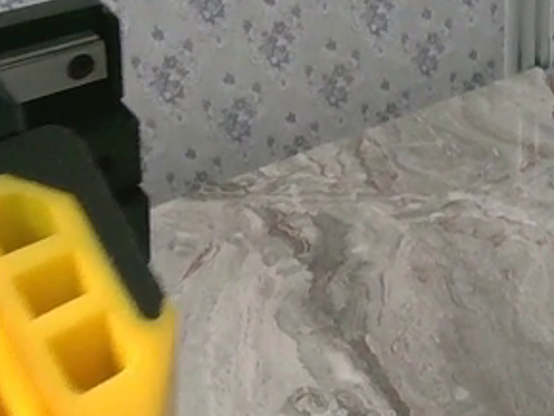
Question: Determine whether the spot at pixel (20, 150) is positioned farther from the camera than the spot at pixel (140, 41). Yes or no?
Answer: no

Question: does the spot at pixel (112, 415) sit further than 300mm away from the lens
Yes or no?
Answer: no

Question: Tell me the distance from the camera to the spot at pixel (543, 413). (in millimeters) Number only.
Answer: 450

